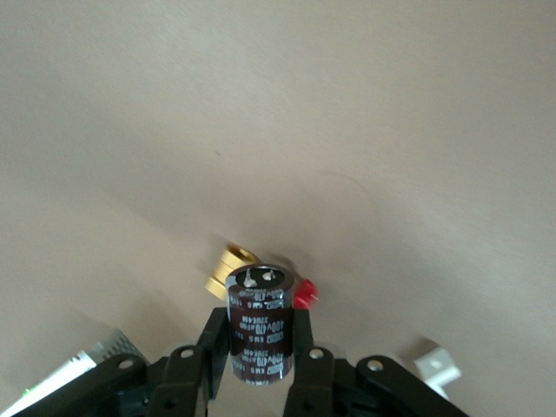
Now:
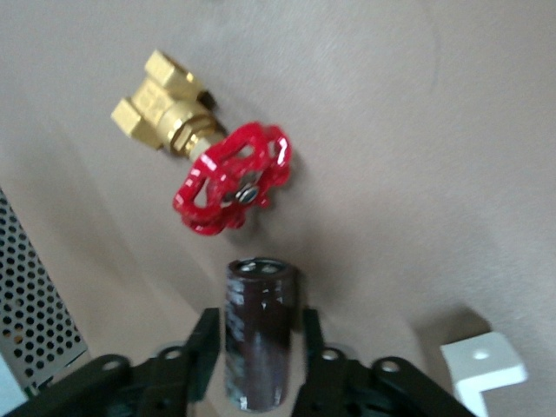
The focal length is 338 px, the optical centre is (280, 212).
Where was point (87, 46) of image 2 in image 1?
[168, 240]
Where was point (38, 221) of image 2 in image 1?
[152, 348]
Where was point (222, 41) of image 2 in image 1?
[254, 224]
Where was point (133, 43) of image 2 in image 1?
[198, 233]
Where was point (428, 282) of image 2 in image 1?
[399, 328]
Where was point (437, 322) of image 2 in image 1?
[409, 348]
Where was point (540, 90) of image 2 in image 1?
[432, 221]
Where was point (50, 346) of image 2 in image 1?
out of view
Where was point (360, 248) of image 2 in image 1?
[358, 319]
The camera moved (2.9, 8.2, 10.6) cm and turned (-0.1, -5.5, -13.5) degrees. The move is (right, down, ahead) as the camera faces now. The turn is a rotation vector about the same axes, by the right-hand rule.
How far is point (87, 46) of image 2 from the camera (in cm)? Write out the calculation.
In image 1: (168, 240)
Lens distortion: small
Without the rotation = (168, 240) rotated by (0.1, 5.5, 13.5) degrees = (199, 216)
Shift in y = 216 - 46 = 170 px
Pixels from centre = 216 - 212 = 4 px
Depth = (focal length * move down - pixels from centre * move ahead) / shift = (338 * 8.2 - 4 * 10.6) / 170 = (2771.6 - 42.4) / 170 = 2729.2 / 170 = 16.1 cm
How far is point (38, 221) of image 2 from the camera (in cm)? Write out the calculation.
In image 1: (152, 348)
Lens distortion: small
Without the rotation = (152, 348) rotated by (0.1, 5.5, 13.5) degrees = (161, 314)
Shift in x = 161 - 38 = 123 px
Pixels from centre = 161 - 280 = -119 px
Depth = (focal length * move right - pixels from centre * move ahead) / shift = (338 * 2.9 - (-119) * 10.6) / 123 = (980.2 - (-1261.4)) / 123 = 2241.6 / 123 = 18.2 cm
